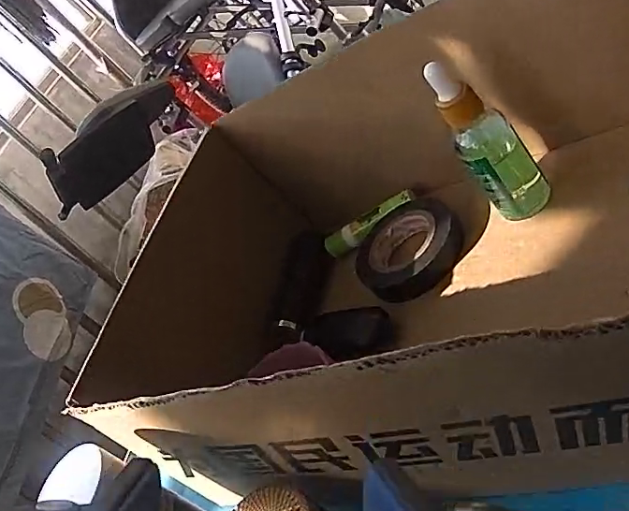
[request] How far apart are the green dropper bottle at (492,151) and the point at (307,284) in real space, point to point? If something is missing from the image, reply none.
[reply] About 15.9 centimetres
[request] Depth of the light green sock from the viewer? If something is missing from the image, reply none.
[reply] none
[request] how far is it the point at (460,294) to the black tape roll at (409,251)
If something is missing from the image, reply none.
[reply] About 5.7 centimetres
